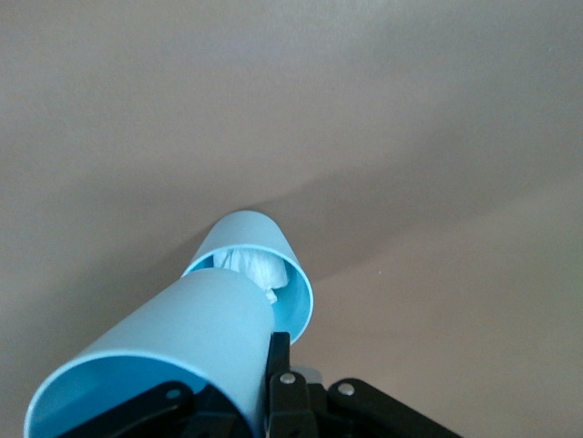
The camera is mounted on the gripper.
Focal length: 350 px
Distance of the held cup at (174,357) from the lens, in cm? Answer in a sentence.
The camera sees the held cup at (174,357) at a depth of 9.9 centimetres.
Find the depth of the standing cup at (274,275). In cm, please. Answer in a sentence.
The photo places the standing cup at (274,275) at a depth of 21.6 centimetres.
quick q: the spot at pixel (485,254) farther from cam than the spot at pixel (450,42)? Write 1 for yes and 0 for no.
1
